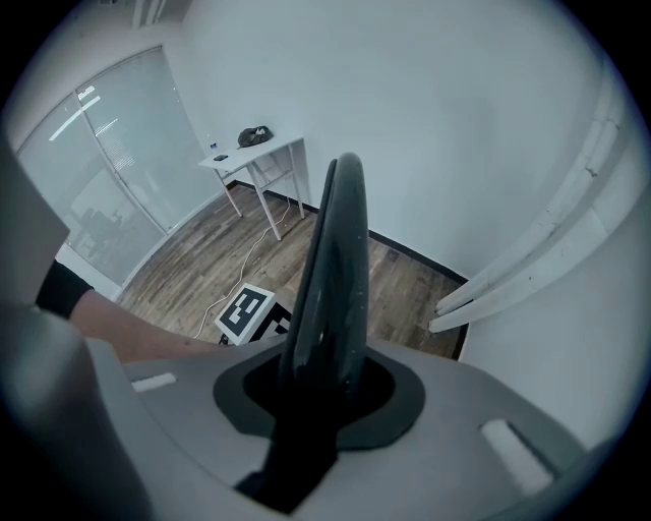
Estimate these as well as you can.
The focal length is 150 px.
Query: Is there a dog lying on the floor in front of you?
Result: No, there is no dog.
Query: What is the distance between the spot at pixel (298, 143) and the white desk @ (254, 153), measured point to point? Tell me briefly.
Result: Approximately 377 mm.
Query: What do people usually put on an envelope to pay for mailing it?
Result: A postage stamp.
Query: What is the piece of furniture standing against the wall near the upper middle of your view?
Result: It is a small white table with slim legs.
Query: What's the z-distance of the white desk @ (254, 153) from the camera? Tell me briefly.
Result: Maybe 878 mm.
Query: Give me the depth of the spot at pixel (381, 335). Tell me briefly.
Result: The camera is 895 mm from the spot at pixel (381, 335).
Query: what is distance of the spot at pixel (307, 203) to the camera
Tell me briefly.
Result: It's 1539 mm away.
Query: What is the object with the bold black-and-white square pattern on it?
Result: It is a box with fiducial markers on it.
